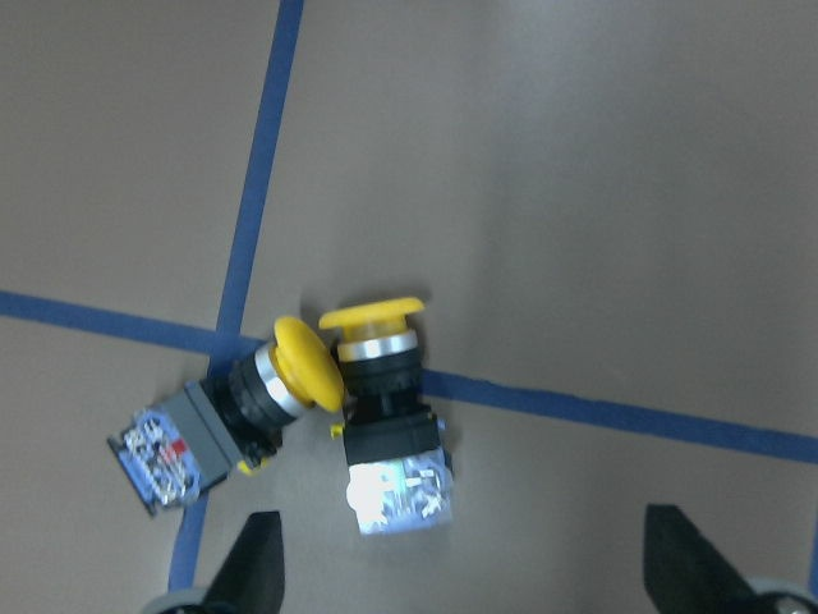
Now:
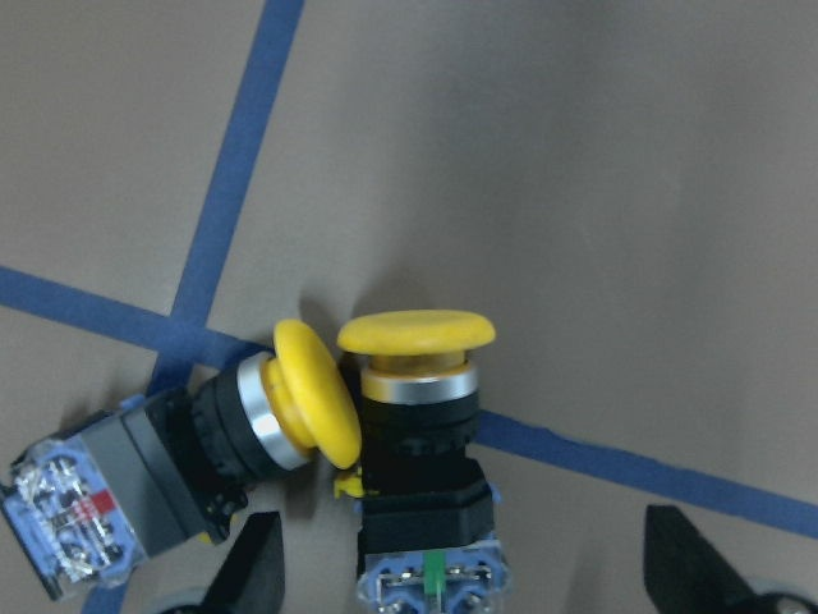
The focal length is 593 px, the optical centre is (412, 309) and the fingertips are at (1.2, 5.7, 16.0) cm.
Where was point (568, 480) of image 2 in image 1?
[506, 416]
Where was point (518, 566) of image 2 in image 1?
[472, 482]
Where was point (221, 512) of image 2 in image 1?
[255, 453]
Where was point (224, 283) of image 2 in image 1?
[249, 303]
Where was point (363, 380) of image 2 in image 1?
[338, 349]
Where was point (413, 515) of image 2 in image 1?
[379, 435]
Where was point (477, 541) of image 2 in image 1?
[425, 451]
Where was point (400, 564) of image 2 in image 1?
[375, 473]
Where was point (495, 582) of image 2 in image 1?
[441, 482]
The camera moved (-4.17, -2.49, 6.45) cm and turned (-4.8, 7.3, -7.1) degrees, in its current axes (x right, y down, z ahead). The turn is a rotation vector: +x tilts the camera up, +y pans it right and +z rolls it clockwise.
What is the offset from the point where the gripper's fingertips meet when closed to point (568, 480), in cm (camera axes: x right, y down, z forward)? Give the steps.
In image 1: (506, 416)
Lens distortion: small
Corrected for the turn = (506, 416) rotated by (4.8, -7.3, 7.1) degrees = (419, 370)
Disparity in x = 419 − 568 = -149 px
Pixels from centre = 419 − 412 = 7 px
Depth = (focal length × move right − pixels from centre × move ahead) / disparity = (593 × (-4.17) − 7 × 6.45) / (-149) = (-2472.81 − 45.15) / (-149) = -2517.96 / (-149) = 16.9 cm
Right of the camera = (x − centre x) × depth / focal length = (568 − 412) × 16.9 / 593 = 4.4 cm
Down from the camera = (y − centre y) × depth / focal length = (480 − 309) × 16.9 / 593 = 4.9 cm
Offset = (right, down, depth) − fingertips = (4.4, 4.9, 16.9) − (1.2, 5.7, 16.0) = (3.2, -0.8, 0.9) cm
Between the fingers? maybe
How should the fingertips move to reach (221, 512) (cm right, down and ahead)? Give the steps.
In image 1: (255, 453)
Lens distortion: small
Corrected for the turn = (255, 453) rotated by (4.8, -7.3, 7.1) degrees = (160, 381)
Disparity in y = 381 − 512 = -131 px
Pixels from centre = 381 − 309 = 72 px
Depth = (focal length × move down − pixels from centre × move ahead) / disparity = (593 × (-2.49) − 72 × 6.45) / (-131) = (-1476.57 − 464.4) / (-131) = -1940.97 / (-131) = 14.8 cm
Right of the camera = (x − centre x) × depth / focal length = (221 − 412) × 14.8 / 593 = -4.8 cm
Down from the camera = (y − centre y) × depth / focal length = (512 − 309) × 14.8 / 593 = 5.1 cm
Offset = (right, down, depth) − fingertips = (-4.8, 5.1, 14.8) − (1.2, 5.7, 16.0) = (-6.0, -0.6, -1.2) cm
Between the fingers? no
